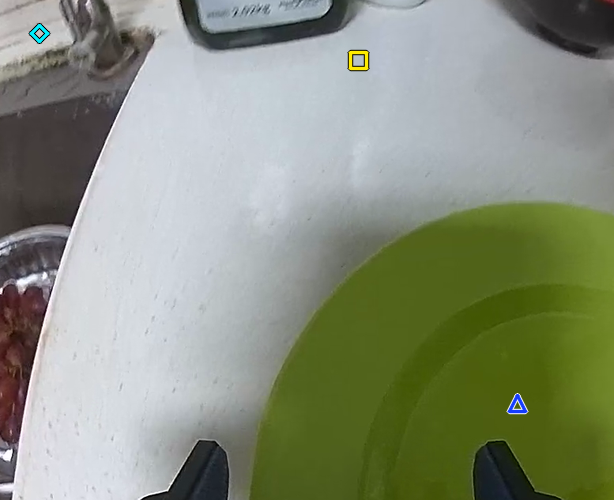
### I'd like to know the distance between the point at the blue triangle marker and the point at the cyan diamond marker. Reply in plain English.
I'd say 16.8 inches.

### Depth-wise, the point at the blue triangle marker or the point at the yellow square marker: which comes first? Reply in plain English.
The point at the blue triangle marker, it seems.

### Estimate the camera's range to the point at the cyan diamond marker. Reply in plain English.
13.3 inches.

